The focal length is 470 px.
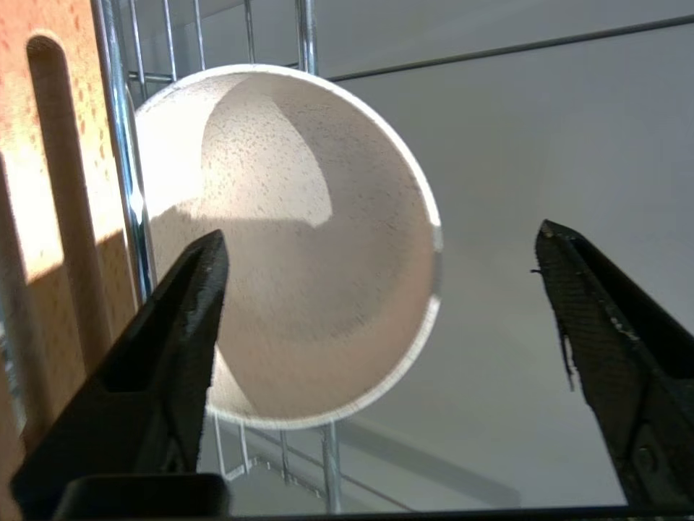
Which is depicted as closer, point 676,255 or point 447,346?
point 676,255

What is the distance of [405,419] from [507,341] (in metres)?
0.10

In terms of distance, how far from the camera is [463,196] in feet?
0.80

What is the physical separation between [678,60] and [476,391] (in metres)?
0.18

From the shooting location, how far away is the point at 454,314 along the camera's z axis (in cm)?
26.2

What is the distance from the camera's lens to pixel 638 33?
0.598 ft

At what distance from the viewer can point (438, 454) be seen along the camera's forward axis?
290mm

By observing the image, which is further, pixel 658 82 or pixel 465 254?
pixel 465 254

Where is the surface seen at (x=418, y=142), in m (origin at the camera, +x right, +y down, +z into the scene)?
(0.038, -0.063, 0.254)

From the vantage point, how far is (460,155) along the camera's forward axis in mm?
240

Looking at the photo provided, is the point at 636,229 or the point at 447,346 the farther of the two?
the point at 447,346

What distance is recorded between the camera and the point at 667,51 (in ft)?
0.58

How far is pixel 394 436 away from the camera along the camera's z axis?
12.27 inches

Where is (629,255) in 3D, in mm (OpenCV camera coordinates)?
(121, -2, 200)

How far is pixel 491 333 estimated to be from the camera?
25.0 cm

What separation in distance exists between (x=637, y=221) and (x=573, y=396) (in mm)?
90

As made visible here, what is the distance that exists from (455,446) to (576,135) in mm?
186

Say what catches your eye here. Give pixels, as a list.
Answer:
- off-white bowl [295,247]
